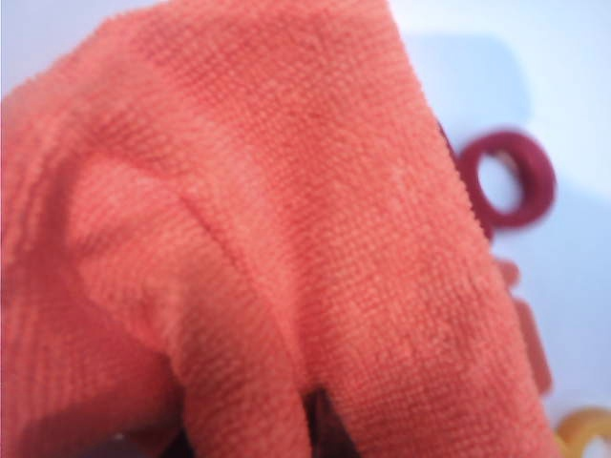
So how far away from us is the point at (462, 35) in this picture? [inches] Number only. 4
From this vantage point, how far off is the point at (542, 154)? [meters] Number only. 0.09
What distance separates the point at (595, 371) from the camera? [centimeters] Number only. 9
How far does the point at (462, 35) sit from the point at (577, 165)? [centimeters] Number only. 4
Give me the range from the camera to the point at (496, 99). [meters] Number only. 0.09
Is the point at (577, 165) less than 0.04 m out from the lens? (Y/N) N
